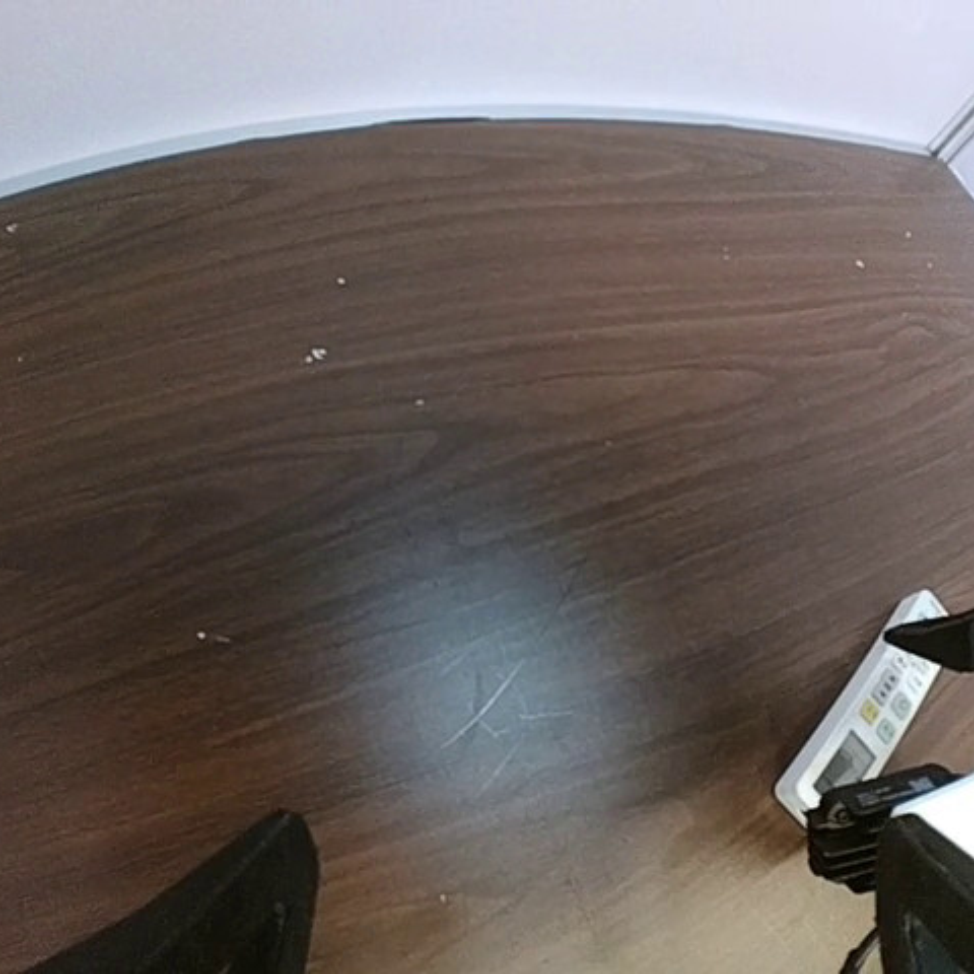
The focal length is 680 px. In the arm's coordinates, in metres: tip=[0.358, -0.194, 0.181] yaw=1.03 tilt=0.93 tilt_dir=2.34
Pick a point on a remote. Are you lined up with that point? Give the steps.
Remote: at (851, 745)
Spot straight below the gripper: (445, 834)
Gap right in the picture: about 0.182 m
Gap up in the picture: about 0.038 m
Picture right, in the arm's axes = (cos(yaw), sin(yaw)) = (cos(1.03), sin(1.03)) = (0.515, 0.857)
Picture up, in the arm's axes = (-sin(yaw), cos(yaw)) = (-0.857, 0.515)
Move = gap right * picture right + gap up * picture up = 0.182 * (0.515, 0.857) + 0.038 * (-0.857, 0.515) = (0.061, 0.176) m
Target = tip + move = (0.358, -0.194) + (0.061, 0.176) = (0.419, -0.018) m
Distance to move = sqrt(0.061^2 + 0.176^2) = 0.186 m
Lined up (within 0.02 m)? 0.186 >= 0.02, so no
